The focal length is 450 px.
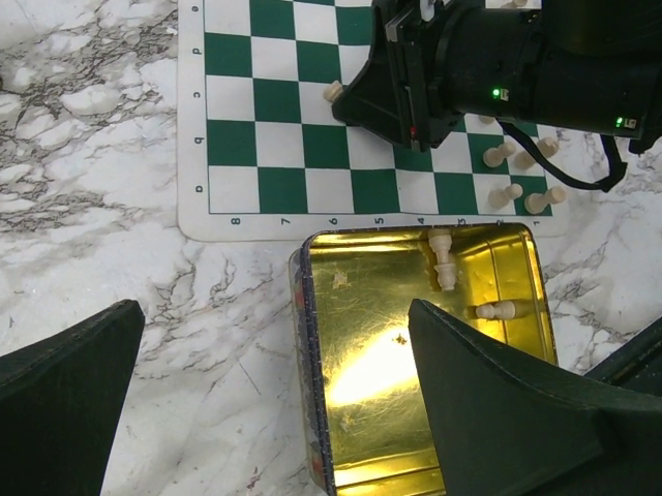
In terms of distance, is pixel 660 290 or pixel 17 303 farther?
pixel 660 290

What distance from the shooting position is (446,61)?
256 mm

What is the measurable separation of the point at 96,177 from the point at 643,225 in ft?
1.563

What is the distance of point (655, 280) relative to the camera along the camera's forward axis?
1.410 ft

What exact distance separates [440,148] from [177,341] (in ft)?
0.858

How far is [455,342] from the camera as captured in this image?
0.109 meters

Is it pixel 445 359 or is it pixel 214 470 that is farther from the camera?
pixel 214 470

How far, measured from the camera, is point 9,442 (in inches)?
2.92

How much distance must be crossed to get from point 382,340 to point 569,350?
0.559 feet

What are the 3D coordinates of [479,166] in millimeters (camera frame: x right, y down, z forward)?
(126, -69, 395)

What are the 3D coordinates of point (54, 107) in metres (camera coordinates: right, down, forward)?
(-0.196, -0.100, 0.302)

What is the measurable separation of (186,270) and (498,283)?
24.2 cm

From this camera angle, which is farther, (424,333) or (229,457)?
(229,457)

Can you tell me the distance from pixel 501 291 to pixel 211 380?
0.762 ft

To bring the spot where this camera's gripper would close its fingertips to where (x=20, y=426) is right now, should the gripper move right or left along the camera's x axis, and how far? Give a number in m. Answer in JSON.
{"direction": "left", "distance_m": 0.038}

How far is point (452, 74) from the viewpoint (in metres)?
0.256

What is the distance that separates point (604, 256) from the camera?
41.8cm

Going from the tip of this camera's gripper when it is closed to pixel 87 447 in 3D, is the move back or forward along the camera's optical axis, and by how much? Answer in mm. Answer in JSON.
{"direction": "back", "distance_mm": 45}

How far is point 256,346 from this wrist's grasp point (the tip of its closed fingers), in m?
0.174

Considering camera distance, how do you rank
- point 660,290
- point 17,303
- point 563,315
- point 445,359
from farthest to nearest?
point 660,290 > point 563,315 > point 17,303 > point 445,359

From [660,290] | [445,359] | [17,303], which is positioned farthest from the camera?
[660,290]

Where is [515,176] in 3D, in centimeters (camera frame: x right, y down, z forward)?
(16.0, -6.3, 40.4)

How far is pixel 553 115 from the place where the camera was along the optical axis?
0.782 ft

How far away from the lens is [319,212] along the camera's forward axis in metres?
0.344

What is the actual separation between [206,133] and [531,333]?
28.1cm

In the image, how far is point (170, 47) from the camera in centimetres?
33.6

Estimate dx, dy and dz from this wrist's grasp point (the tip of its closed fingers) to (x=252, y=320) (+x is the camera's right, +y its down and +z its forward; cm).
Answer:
(-3.7, 3.1, 16.6)
